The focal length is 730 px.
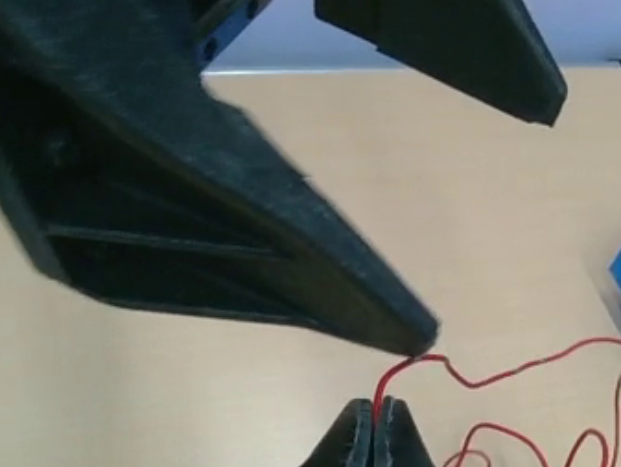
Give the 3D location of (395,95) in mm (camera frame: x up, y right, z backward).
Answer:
(123, 77, -668)

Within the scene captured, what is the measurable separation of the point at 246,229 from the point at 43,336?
0.367 meters

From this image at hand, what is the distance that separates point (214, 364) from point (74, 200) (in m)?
0.328

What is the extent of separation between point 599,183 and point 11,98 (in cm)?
56.6

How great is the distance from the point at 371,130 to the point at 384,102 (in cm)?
4.1

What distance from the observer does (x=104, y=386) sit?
17.58 inches

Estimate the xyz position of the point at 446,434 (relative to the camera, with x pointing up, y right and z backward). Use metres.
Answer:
(-0.124, 0.084, -0.436)

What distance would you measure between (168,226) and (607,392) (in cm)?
40.3

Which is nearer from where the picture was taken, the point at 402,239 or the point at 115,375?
the point at 115,375

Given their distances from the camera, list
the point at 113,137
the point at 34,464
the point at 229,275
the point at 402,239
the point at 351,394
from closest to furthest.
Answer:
the point at 113,137 < the point at 229,275 < the point at 34,464 < the point at 351,394 < the point at 402,239

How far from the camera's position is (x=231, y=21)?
198 mm

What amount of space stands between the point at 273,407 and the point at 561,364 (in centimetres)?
19.7

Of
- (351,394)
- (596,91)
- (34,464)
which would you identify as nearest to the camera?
(34,464)

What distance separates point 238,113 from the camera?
12.7cm

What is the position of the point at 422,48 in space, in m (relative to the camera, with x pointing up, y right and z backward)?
(0.052, 0.032, -0.210)

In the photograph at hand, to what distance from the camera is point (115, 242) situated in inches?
6.32

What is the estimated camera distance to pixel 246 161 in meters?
0.128

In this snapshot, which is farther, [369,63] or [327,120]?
[369,63]

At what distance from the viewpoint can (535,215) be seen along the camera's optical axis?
57.6 centimetres

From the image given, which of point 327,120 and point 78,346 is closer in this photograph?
point 78,346

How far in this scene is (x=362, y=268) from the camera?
0.468ft

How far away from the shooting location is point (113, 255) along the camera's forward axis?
0.162m

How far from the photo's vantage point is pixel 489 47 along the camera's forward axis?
0.197m
